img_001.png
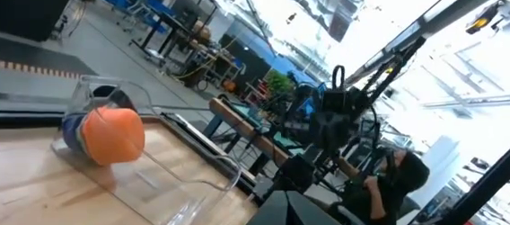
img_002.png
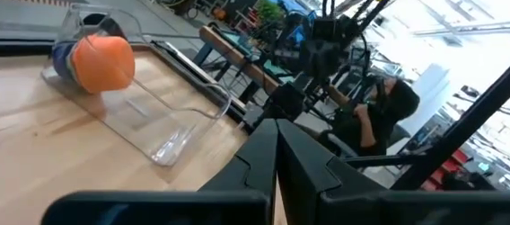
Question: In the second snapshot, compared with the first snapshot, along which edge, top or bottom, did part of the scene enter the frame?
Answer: bottom

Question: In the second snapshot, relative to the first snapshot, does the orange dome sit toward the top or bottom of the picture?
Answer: top

